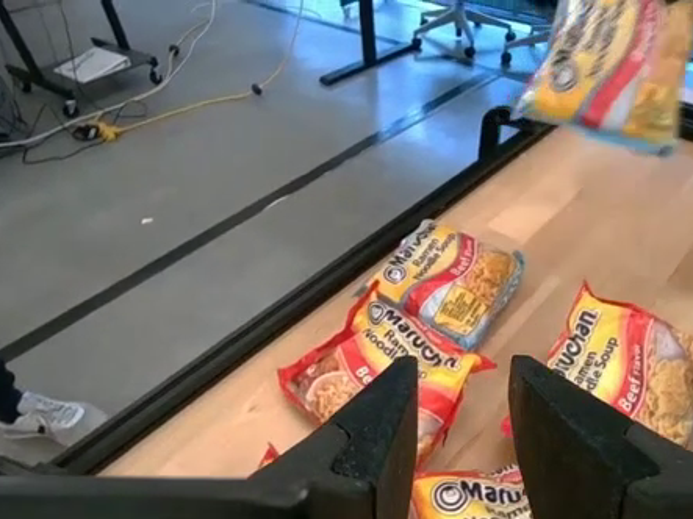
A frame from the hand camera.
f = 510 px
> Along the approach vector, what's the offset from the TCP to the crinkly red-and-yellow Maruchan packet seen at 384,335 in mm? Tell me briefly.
Looks like 258 mm.
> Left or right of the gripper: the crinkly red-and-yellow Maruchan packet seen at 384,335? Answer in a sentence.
I'd say left.
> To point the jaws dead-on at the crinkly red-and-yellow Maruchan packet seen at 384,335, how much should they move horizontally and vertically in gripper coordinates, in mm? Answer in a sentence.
Move the gripper 35 mm left and 113 mm down.
